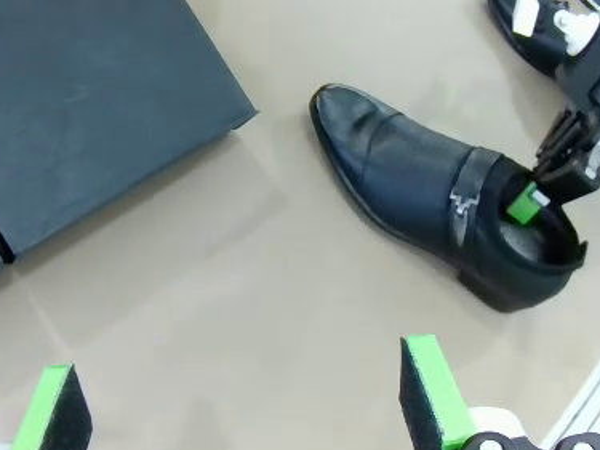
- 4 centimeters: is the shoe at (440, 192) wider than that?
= Yes
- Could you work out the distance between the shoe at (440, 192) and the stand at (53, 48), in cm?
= 32.0
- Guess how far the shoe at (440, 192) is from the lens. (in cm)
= 44.9
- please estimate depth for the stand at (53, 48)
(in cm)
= 40.4
